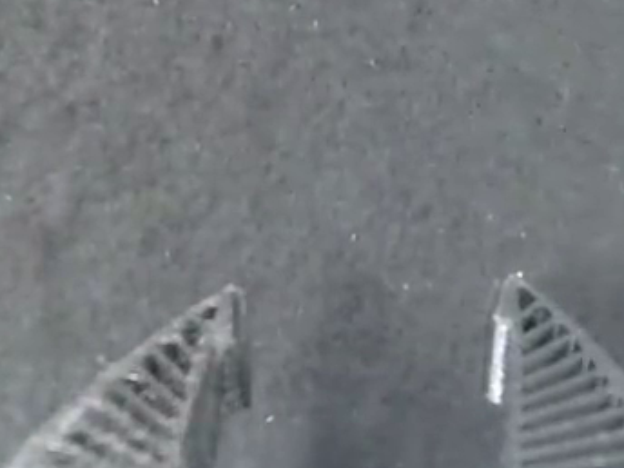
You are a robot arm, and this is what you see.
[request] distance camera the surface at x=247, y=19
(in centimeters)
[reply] 16.1
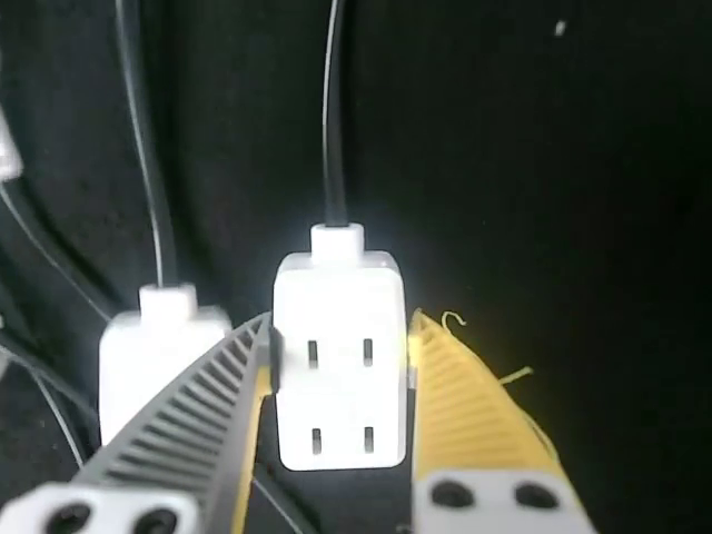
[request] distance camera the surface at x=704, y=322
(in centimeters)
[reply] 12.6
